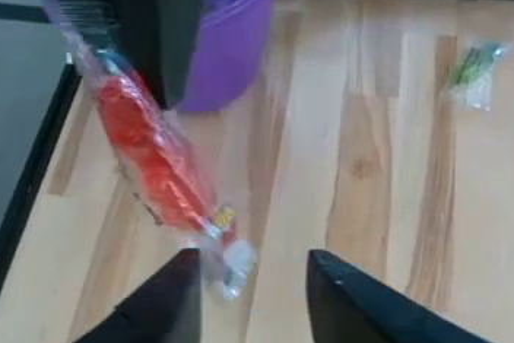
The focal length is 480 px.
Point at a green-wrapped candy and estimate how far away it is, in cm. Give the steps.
Position in the image: (475, 66)
Endpoints: (457, 66), (493, 77)
Size in pixels = sqrt((493 - 457)^2 + (77 - 66)^2) = 38 px
Actual size ≈ 2.8 cm
Distance from the camera = focal length * actual size / size in pixels = 480 * 2.8 / 38 = 35.4 cm
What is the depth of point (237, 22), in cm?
27.9
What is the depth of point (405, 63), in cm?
39.3
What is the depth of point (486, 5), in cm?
40.7
